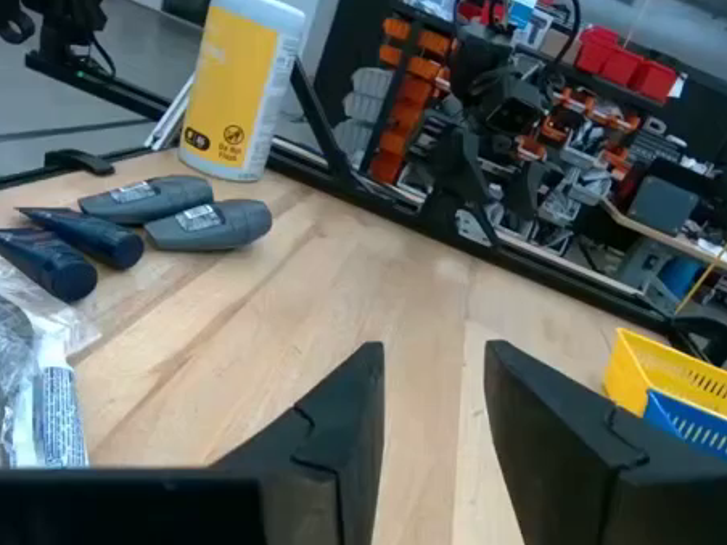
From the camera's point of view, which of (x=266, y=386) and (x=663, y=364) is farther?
(x=663, y=364)

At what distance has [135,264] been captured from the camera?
1.364 feet

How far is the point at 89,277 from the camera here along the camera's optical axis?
0.35 m

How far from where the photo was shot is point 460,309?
558 millimetres

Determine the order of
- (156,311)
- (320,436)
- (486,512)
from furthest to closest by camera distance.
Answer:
(156,311) > (486,512) > (320,436)

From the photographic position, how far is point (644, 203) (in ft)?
6.93

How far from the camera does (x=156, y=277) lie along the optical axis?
41.1cm

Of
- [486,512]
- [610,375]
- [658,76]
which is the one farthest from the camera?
[658,76]

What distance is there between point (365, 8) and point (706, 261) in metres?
3.06

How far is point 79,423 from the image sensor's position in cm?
25.8

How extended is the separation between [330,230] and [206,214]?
0.19 m

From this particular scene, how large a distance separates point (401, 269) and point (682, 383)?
0.31m

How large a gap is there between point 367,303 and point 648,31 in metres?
5.03

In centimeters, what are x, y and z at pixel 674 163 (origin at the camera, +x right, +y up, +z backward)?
(126.3, 44.4, -205.3)

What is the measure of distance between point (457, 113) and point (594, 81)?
177.8 centimetres

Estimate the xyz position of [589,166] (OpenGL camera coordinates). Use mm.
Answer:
(949, 446, -2144)

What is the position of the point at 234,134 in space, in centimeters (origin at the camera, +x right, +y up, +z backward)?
(-15.3, 16.4, -62.1)

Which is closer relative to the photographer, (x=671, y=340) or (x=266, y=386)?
(x=266, y=386)

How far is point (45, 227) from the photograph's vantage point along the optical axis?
1.307ft

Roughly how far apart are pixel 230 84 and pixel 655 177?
6.578 ft

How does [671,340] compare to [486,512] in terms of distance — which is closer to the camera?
[486,512]

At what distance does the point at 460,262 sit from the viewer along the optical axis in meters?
0.69

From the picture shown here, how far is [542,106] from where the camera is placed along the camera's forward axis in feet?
1.74
